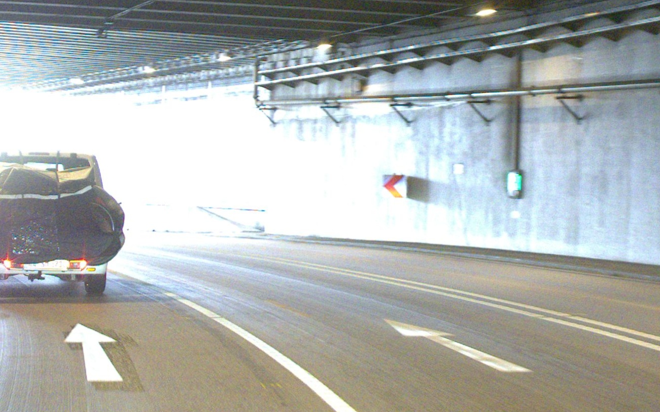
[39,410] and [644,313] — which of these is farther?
[644,313]

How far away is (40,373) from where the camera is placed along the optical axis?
44.0 feet

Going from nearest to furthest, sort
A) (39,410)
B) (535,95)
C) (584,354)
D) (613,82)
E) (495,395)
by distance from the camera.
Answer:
(39,410) → (495,395) → (584,354) → (613,82) → (535,95)

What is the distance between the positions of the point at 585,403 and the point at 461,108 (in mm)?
25300

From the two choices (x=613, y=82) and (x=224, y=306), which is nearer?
(x=224, y=306)

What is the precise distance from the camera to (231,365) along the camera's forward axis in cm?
1411

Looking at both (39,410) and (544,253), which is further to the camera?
(544,253)

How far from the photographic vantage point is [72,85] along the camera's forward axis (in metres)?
63.7

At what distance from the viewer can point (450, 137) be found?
3754 cm

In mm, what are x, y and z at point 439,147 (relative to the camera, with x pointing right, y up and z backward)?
(2405, 1266, -38028)

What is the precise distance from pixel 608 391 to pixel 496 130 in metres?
23.0

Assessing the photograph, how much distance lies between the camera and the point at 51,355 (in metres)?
14.8

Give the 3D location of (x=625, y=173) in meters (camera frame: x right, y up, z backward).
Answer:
(5.10, 0.56, -30.01)

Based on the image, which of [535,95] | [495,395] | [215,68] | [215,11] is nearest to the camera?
[495,395]

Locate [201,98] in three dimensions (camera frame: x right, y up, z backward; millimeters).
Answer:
(-4148, 3458, -56032)

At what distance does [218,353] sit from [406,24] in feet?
73.8

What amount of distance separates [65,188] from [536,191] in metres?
15.2

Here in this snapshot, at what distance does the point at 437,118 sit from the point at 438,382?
25414mm

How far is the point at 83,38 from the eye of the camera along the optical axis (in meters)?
45.4

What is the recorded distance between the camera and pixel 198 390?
1252cm

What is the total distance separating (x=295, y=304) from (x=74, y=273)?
2.64 metres

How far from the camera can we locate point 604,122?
3082cm

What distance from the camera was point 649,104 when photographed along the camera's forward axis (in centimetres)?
2920
